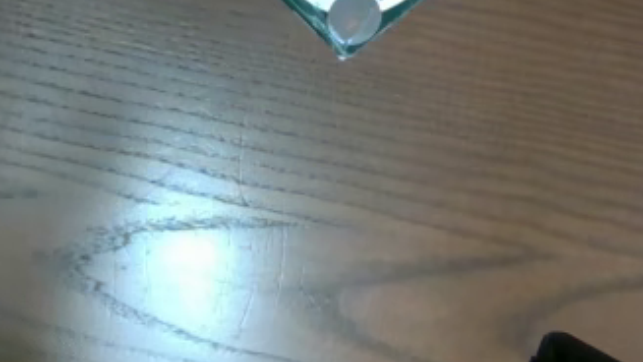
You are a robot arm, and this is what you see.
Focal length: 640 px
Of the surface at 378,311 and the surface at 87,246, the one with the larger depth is the surface at 378,311.
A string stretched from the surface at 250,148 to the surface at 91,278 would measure 0.09 m.
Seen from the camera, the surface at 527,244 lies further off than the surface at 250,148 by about 0.05 m.
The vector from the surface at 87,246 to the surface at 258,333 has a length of 0.09 m.
